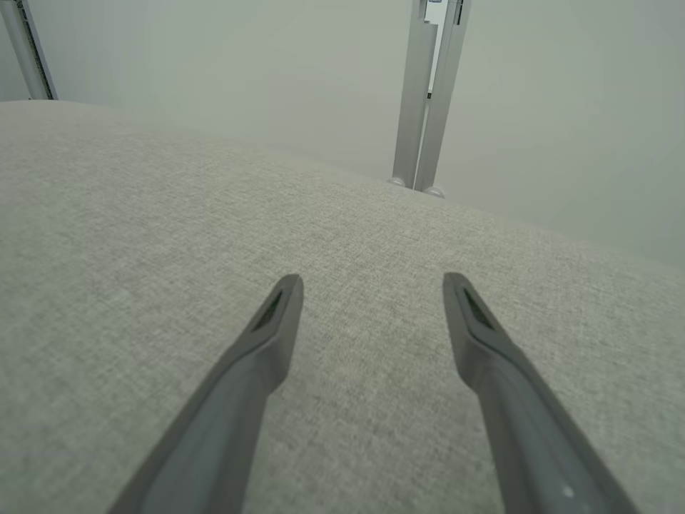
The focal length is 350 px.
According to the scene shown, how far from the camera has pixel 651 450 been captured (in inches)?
3.52

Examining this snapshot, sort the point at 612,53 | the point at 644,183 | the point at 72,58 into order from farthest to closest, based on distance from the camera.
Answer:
the point at 72,58, the point at 644,183, the point at 612,53

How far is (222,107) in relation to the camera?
72.2cm

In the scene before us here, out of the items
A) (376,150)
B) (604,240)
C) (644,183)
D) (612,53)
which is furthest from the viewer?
(376,150)

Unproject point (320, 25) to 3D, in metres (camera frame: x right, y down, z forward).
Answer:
(-0.035, -0.359, 0.541)

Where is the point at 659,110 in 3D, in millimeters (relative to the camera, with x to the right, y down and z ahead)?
(377, -175, 389)

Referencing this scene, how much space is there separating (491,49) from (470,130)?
4.21 inches

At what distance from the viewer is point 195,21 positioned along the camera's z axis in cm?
64.8

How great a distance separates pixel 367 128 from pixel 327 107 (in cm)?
8.1

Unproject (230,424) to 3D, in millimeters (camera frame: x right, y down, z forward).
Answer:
(-21, 32, 68)

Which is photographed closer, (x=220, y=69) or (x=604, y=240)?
(x=604, y=240)

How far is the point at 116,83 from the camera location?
33.16 inches

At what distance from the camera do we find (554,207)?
1.656 ft

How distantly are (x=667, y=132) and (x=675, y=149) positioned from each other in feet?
0.08

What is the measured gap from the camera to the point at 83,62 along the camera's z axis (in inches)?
33.85

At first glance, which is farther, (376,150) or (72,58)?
(72,58)

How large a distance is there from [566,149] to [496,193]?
111mm

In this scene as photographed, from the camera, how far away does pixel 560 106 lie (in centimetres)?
43.8

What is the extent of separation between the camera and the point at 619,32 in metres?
0.37

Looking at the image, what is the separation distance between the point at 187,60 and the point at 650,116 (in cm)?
78.0

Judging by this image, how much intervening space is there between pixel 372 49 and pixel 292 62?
14.8 centimetres

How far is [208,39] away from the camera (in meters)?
0.66

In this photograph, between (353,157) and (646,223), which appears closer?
(646,223)
